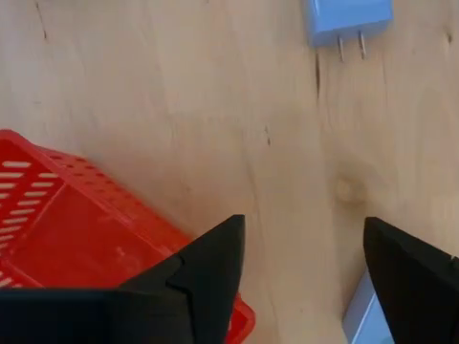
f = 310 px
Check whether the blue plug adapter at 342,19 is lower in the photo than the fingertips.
No.

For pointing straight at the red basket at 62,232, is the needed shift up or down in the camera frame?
Should be down.

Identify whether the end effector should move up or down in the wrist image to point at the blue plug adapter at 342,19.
Up, as the camera sees it.

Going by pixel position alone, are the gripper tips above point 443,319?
Yes.

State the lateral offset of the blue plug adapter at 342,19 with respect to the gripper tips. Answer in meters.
About 0.03 m to the right, I think.

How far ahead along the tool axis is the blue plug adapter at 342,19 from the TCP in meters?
0.09 m along the approach axis.

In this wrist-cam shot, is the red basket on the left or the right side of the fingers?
left

